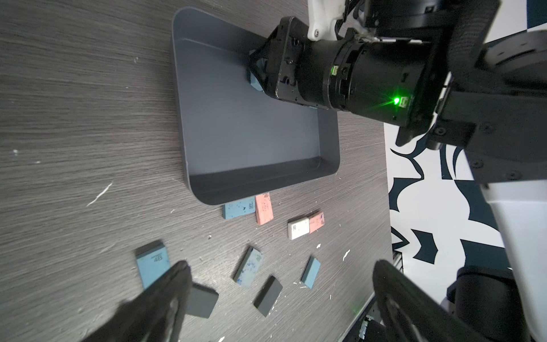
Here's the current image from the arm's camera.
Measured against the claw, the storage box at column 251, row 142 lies left.
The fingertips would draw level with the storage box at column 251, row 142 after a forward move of 20 cm.
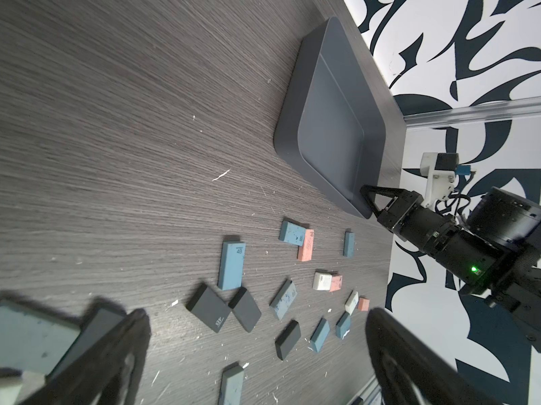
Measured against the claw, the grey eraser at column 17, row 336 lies left.
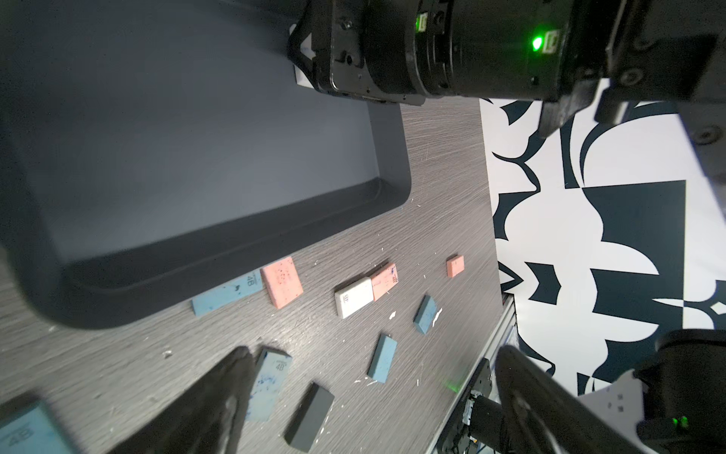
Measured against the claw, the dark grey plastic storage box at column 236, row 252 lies left.
